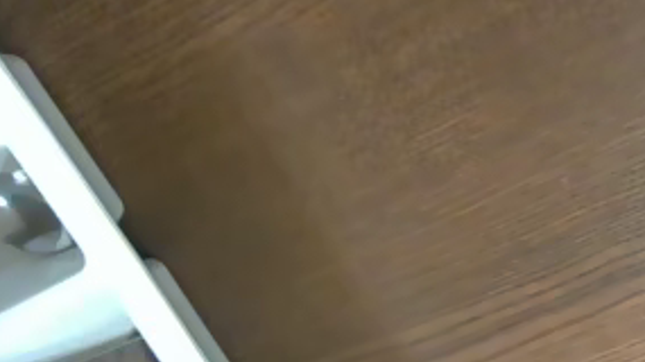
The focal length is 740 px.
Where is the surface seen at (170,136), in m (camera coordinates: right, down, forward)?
(-0.064, -0.020, 0.340)

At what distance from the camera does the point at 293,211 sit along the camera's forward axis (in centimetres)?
33.3

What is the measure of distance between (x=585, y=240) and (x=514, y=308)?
44 millimetres

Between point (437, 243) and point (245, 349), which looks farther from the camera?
point (245, 349)

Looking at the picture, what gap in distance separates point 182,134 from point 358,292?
10.4 centimetres

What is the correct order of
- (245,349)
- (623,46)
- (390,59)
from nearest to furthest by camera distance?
(623,46), (390,59), (245,349)

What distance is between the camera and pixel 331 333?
0.347 metres

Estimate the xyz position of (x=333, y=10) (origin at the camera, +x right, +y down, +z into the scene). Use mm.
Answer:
(5, -69, 297)

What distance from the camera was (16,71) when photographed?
342 mm

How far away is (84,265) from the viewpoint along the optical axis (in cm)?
31.5

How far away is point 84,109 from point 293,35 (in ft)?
0.342

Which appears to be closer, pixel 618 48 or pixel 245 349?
pixel 618 48

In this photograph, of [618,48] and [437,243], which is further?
[437,243]

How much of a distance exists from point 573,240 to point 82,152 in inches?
8.55

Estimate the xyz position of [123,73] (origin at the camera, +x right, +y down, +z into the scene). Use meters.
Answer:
(-0.083, -0.047, 0.337)

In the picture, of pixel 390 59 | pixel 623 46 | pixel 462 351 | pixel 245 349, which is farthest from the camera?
pixel 245 349

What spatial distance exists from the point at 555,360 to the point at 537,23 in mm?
148

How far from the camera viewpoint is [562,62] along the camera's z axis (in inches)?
10.76

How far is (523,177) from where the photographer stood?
29.3 centimetres

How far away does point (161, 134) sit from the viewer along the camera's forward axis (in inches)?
13.44

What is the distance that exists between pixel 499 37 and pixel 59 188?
0.178 metres

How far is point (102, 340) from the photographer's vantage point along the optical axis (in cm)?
36.6

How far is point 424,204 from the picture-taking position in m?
0.311
